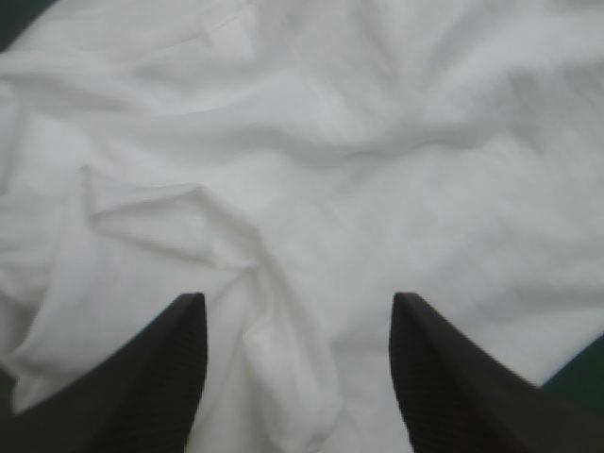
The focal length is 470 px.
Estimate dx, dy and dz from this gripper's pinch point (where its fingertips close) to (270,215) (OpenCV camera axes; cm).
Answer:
(-1.5, -2.6, 10.0)

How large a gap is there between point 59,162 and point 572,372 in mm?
279

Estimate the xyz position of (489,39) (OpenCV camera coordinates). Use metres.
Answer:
(0.094, -0.081, 0.231)

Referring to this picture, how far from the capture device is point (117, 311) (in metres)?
0.217

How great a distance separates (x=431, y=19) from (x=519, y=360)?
17.9cm

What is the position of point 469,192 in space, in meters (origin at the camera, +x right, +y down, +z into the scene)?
(0.086, -0.006, 0.236)

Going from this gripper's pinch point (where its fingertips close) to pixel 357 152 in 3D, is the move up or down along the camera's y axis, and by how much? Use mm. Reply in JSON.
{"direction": "up", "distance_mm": 56}

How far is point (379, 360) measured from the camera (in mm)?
237

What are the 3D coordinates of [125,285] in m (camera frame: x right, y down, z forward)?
(-0.080, 0.038, 0.217)

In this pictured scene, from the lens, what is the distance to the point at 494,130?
237 millimetres

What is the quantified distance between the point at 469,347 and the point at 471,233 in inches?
6.18

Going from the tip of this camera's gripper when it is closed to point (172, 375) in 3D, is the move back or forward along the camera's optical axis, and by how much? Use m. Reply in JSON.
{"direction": "back", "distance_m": 0.029}

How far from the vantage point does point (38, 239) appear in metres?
0.210

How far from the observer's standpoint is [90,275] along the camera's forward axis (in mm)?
214

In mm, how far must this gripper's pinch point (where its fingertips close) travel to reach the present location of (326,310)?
112

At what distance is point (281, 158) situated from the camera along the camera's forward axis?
0.716 feet

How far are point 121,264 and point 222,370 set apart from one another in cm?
6.9

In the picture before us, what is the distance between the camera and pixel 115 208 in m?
0.212

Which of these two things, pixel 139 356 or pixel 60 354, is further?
pixel 60 354

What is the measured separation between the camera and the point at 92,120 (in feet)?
0.701

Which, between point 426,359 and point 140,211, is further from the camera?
point 140,211

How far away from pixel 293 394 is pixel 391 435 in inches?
2.25

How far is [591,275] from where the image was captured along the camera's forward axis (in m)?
0.247

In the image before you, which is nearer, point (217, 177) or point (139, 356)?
point (139, 356)
